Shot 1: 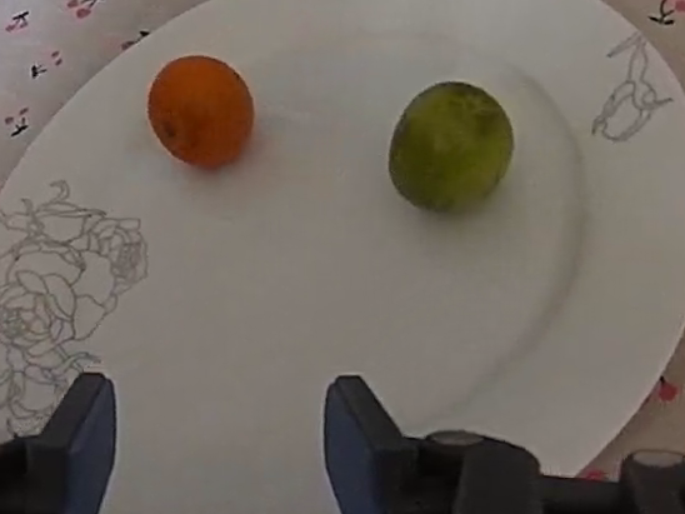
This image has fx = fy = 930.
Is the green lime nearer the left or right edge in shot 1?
right

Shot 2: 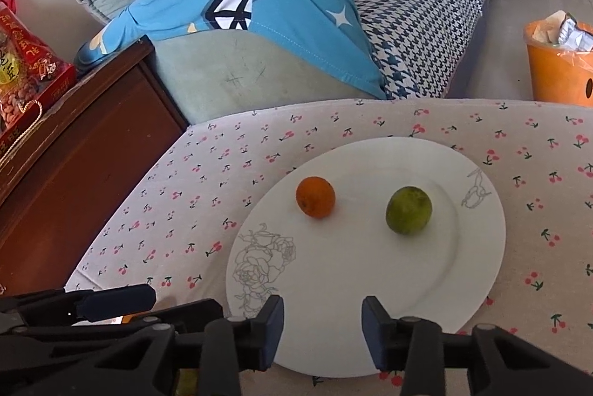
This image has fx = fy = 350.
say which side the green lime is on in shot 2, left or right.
right

